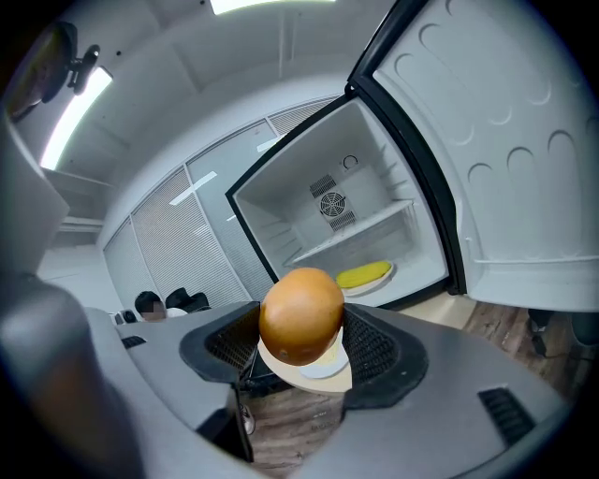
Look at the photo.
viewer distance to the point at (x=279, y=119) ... 1381 mm.
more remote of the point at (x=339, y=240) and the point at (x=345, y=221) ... The point at (x=345, y=221).
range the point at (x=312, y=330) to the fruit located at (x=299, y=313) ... 12 mm.
